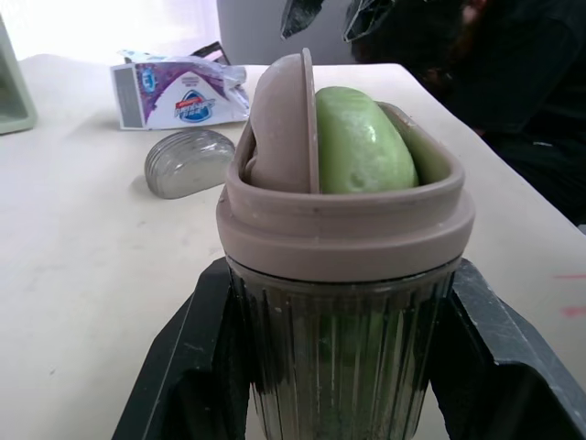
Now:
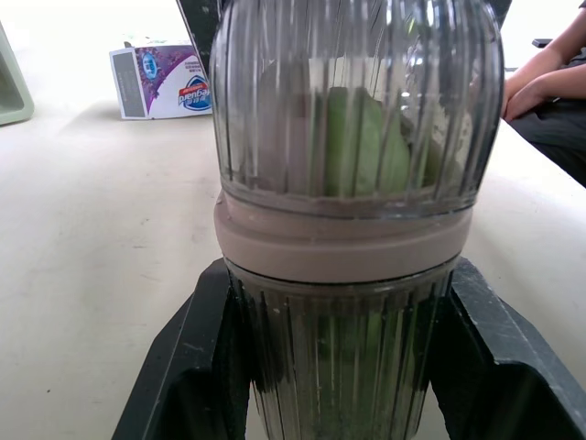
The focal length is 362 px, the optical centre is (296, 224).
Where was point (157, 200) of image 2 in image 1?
[153, 205]
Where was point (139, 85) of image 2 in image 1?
[138, 98]
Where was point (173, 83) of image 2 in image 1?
[170, 97]
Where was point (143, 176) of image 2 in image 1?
[140, 183]
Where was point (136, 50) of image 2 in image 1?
[136, 66]
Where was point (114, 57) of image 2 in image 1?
[115, 71]
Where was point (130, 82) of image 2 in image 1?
[130, 95]
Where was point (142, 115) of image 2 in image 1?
[140, 125]
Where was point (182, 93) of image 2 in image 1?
[178, 106]
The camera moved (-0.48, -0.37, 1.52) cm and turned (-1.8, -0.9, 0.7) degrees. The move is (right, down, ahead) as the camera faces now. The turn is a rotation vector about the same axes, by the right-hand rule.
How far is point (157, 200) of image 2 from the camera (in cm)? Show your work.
Same point in image 1: (153, 205)
Lens distortion: small
Corrected for the turn = (153, 205) rotated by (1.8, 0.9, -0.7) degrees = (159, 195)
Parallax in y = 195 - 200 = -5 px, too small to triangulate
Depth ~ 20.4 cm
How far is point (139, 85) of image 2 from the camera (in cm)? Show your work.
Same point in image 1: (138, 98)
Lens distortion: small
Corrected for the turn = (138, 98) rotated by (1.8, 0.9, -0.7) degrees = (141, 88)
Parallax in y = 88 - 85 = 3 px, too small to triangulate
Depth ~ 30.5 cm
